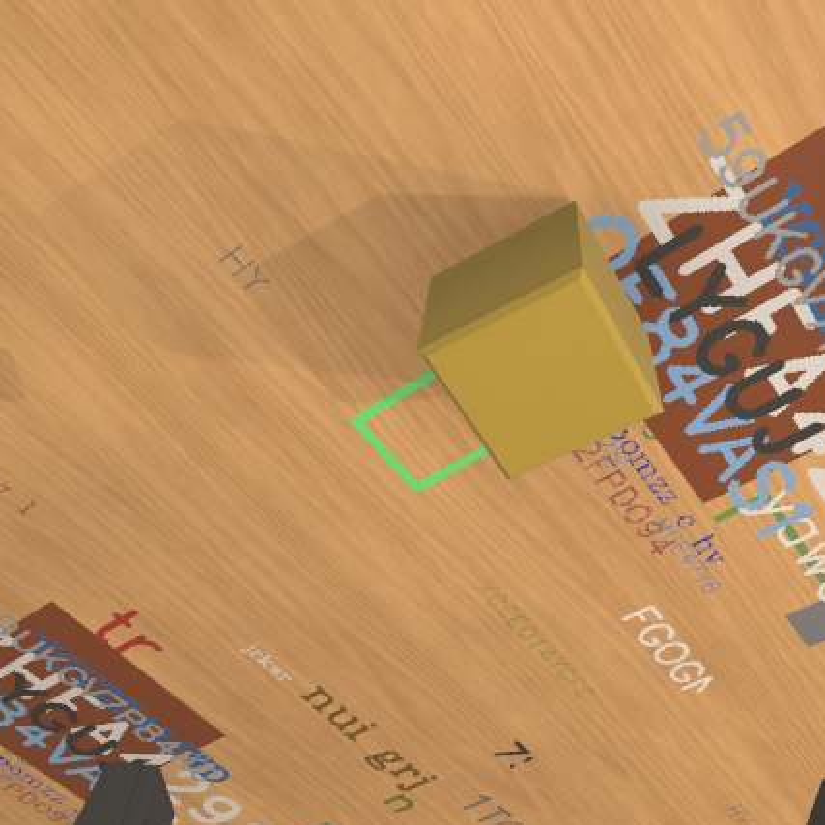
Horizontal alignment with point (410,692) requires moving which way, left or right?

Going by the photo, left.

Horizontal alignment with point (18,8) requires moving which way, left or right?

Going by the photo, left.

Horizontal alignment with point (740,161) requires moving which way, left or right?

Going by the photo, right.

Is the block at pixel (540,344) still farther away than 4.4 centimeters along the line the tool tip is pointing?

yes

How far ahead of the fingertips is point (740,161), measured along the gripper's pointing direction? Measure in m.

Looks like 0.126 meters.

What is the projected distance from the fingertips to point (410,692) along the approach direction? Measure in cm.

12.6 centimeters more.

